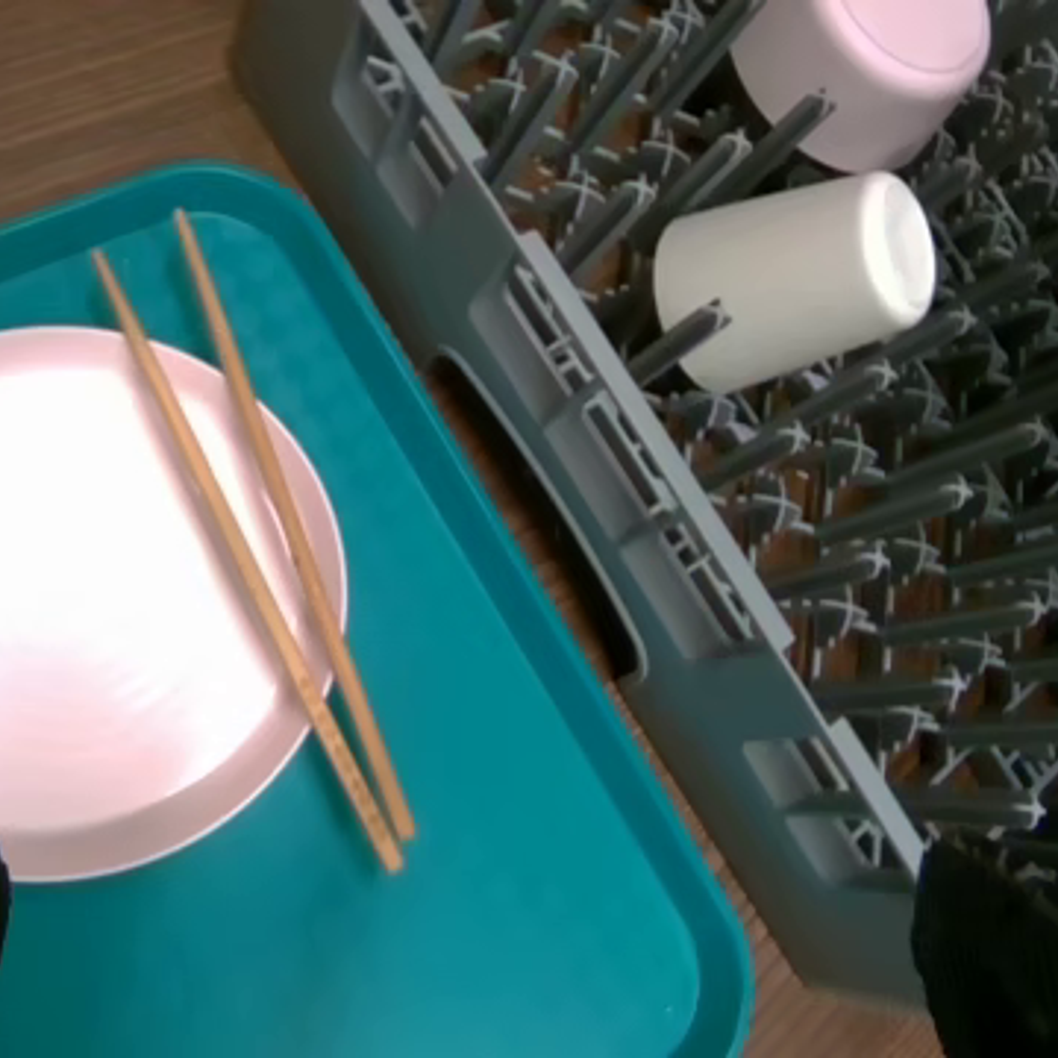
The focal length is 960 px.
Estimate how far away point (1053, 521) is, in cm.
46.0
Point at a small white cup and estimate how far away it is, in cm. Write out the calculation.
Pixel: (818, 260)
Edges: (658, 316), (932, 247)
Size in the image = √((932 - 658)² + (316 - 247)²) = 283 px
Actual size ≈ 10.0 cm
Depth = focal length × actual size / size in the image = 960 × 10.0 / 283 = 33.9 cm
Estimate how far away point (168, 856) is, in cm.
32.7
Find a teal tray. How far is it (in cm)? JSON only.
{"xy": [551, 944], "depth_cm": 36.3}
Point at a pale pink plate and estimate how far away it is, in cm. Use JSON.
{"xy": [13, 671], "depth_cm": 32.0}
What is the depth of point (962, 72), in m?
0.406
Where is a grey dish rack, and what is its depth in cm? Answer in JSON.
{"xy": [994, 559], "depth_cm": 43.1}
